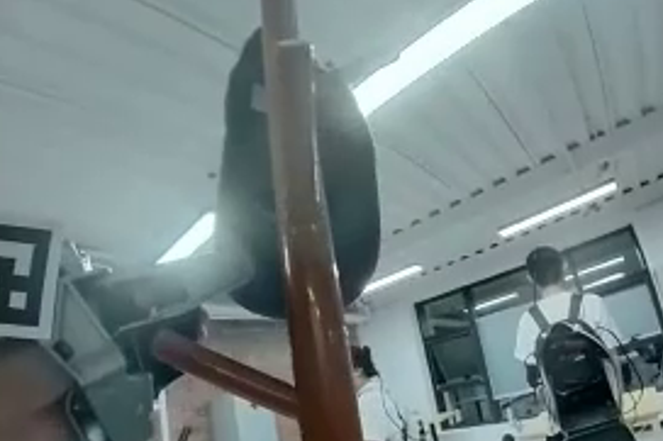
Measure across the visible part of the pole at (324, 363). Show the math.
True size ≈ 3.1 cm
Opposite edges: (292, 368), (350, 360)
Apparent size = √((350 - 292)² + (368 - 360)²) = 59 px
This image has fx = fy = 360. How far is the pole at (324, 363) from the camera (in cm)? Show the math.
Depth = focal length × true size / apparent size = 360 × 3.1 / 59 = 18.9 cm
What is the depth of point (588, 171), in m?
3.252
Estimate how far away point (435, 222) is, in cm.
374.9
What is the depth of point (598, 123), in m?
2.527
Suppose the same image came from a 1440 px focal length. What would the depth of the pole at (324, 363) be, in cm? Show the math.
Depth = focal length × true size / apparent size = 1440 × 3.1 / 59 = 75.7 cm
